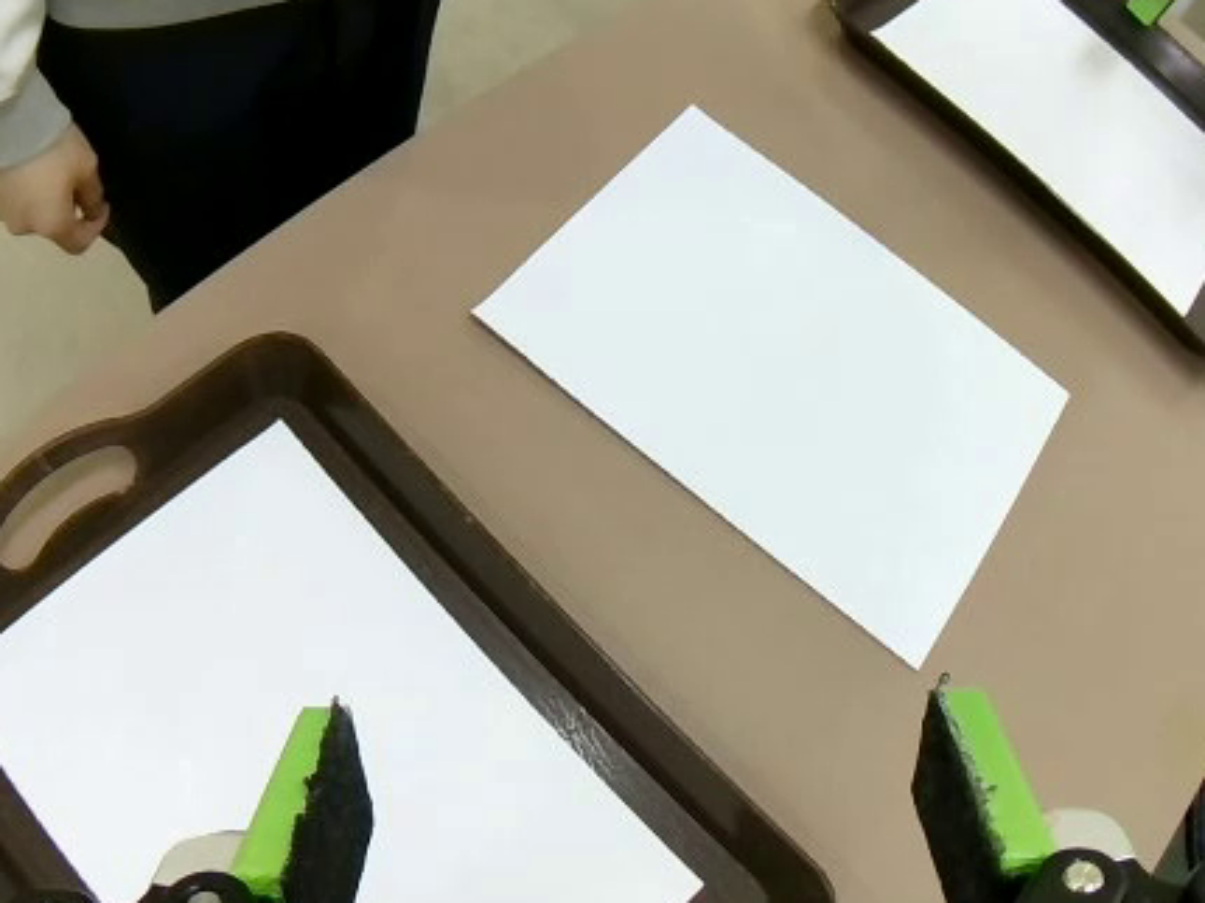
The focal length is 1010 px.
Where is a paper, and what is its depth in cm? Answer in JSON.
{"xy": [788, 371], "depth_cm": 55.3}
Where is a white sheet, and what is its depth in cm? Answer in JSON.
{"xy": [1013, 57], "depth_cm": 70.3}
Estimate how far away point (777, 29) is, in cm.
66.7
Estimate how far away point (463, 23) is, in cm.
182.5
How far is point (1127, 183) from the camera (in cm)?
67.3
